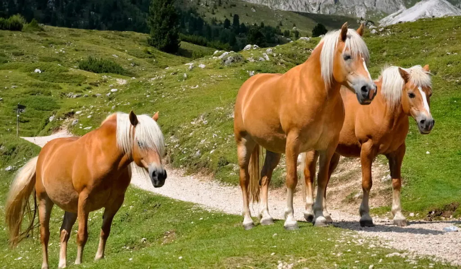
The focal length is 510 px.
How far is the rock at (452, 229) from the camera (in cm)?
938.3
